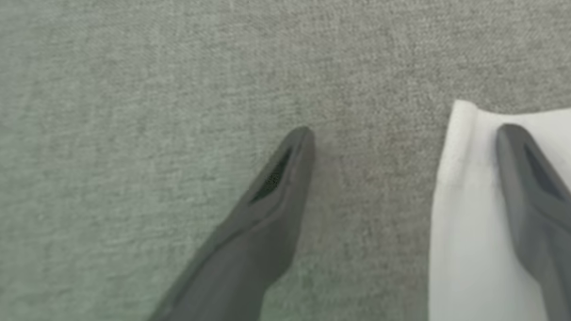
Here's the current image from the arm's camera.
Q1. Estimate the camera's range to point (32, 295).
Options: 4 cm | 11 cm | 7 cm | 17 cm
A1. 11 cm

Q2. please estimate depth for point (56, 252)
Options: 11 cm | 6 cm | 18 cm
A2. 11 cm

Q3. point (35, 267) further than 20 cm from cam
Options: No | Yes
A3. No

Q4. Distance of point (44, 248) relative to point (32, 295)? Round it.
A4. 1 cm.

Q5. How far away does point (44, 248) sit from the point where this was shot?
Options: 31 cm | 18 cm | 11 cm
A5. 11 cm

